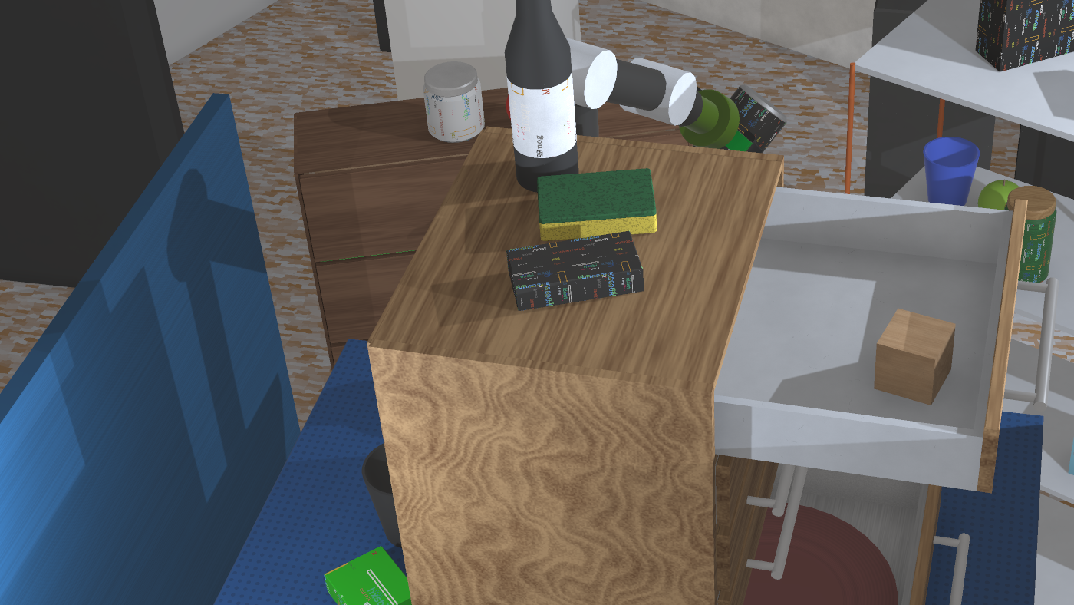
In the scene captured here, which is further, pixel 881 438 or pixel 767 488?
pixel 767 488

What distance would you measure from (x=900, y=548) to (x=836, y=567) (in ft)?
0.25

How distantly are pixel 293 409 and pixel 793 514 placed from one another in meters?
0.82

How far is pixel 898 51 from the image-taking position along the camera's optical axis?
2.56 metres

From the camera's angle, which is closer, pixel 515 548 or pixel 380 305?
pixel 515 548

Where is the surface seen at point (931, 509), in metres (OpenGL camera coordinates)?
(0.402, -0.210, -1.822)

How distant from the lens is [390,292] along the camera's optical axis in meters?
2.82

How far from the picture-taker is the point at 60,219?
3.74 meters

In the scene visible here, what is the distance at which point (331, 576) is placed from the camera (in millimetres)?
1885

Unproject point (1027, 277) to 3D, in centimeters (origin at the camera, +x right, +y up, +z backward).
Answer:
(71.6, 3.6, -261.2)

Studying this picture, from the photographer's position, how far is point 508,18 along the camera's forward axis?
3.05m

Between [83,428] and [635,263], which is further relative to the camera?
[83,428]

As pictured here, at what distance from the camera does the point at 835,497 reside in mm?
1941

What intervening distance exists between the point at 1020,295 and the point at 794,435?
1239mm

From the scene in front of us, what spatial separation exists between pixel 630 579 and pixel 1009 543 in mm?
490

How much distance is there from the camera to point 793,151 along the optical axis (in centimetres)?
407.1

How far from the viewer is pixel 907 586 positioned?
176.2cm
